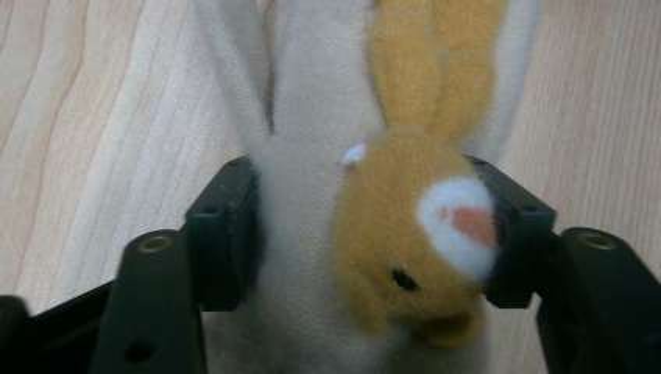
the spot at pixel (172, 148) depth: 11 centimeters
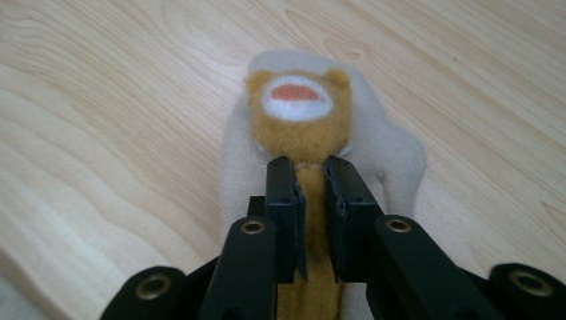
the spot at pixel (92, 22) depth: 21 centimeters
